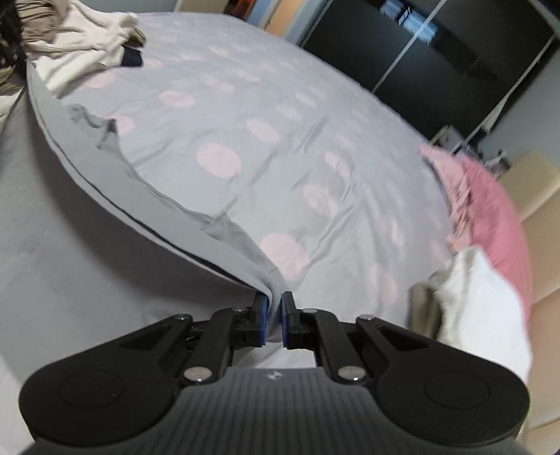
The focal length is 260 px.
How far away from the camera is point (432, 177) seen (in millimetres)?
857

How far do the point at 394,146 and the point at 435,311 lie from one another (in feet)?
2.208

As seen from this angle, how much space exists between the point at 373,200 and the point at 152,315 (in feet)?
1.557

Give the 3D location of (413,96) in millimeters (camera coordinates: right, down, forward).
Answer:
(1174, -1195, 1767)

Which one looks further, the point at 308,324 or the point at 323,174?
the point at 323,174

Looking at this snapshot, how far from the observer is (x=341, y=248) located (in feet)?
1.290

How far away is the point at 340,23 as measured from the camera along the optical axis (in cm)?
162.3

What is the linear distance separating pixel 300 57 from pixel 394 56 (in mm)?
1278

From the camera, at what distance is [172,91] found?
434 mm

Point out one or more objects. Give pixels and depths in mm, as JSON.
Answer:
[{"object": "pink pillow", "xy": [497, 210], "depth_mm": 597}]

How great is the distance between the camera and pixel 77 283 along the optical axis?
19.8 centimetres

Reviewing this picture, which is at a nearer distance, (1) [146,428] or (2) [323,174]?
(1) [146,428]

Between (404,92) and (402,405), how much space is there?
2.400 metres

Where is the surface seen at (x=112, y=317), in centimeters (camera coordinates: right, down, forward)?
(-15.2, 7.5, 20.3)

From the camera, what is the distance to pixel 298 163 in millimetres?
469

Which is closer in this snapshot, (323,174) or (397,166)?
(323,174)

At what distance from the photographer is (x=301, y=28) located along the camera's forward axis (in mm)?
1730

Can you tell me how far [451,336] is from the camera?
0.255 meters
